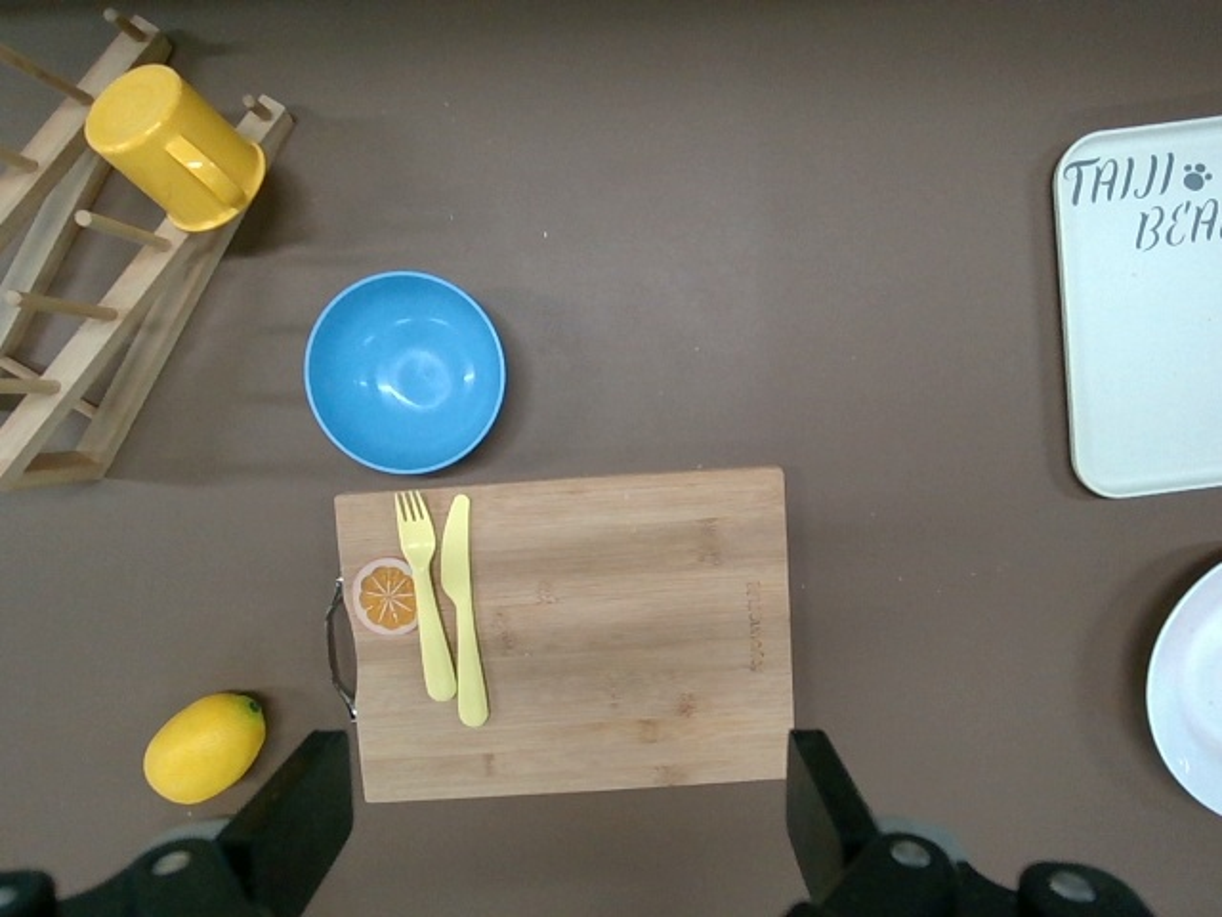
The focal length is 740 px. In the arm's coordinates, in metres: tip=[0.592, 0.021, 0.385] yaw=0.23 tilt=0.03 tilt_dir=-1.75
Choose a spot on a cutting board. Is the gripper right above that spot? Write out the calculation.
Cutting board: at (634, 591)
Spot straight below the gripper: (609, 493)
Gap right in the image: about 0.018 m
Gap up in the image: about -0.073 m
Image right, in the arm's axes = (cos(yaw), sin(yaw)) = (cos(0.23), sin(0.23)) = (0.974, 0.228)
Image up, in the arm's axes = (-sin(yaw), cos(yaw)) = (-0.228, 0.974)
Move = gap right * image right + gap up * image up = 0.018 * (0.974, 0.228) + (-0.073) * (-0.228, 0.974) = (0.034, -0.067) m
New position = tip + move = (0.592, 0.021) + (0.034, -0.067) = (0.626, -0.046) m
Distance to move = sqrt(0.034^2 + (-0.067)^2) = 0.075 m
Lined up (within 0.02 m)? 0.075 >= 0.02, so no
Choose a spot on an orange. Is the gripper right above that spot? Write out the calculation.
Orange: at (384, 591)
Spot straight below the gripper: (609, 493)
Gap right in the image: about -0.166 m
Gap up in the image: about -0.069 m
Image right, in the arm's axes = (cos(yaw), sin(yaw)) = (cos(0.23), sin(0.23)) = (0.974, 0.228)
Image up, in the arm's axes = (-sin(yaw), cos(yaw)) = (-0.228, 0.974)
Move = gap right * image right + gap up * image up = -0.166 * (0.974, 0.228) + (-0.069) * (-0.228, 0.974) = (-0.146, -0.105) m
New position = tip + move = (0.592, 0.021) + (-0.146, -0.105) = (0.446, -0.084) m
Distance to move = sqrt((-0.146)^2 + (-0.105)^2) = 0.180 m
Lined up (within 0.02 m)? 0.180 >= 0.02, so no
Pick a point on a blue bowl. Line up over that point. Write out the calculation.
Blue bowl: at (405, 358)
Spot straight below the gripper: (609, 493)
Gap right in the image: about -0.145 m
Gap up in the image: about 0.101 m
Image right, in the arm's axes = (cos(yaw), sin(yaw)) = (cos(0.23), sin(0.23)) = (0.974, 0.228)
Image up, in the arm's axes = (-sin(yaw), cos(yaw)) = (-0.228, 0.974)
Move = gap right * image right + gap up * image up = -0.145 * (0.974, 0.228) + 0.101 * (-0.228, 0.974) = (-0.164, 0.065) m
New position = tip + move = (0.592, 0.021) + (-0.164, 0.065) = (0.428, 0.086) m
Distance to move = sqrt((-0.164)^2 + 0.065^2) = 0.176 m
Lined up to begin with (within 0.02 m)? 0.176 >= 0.02, so no
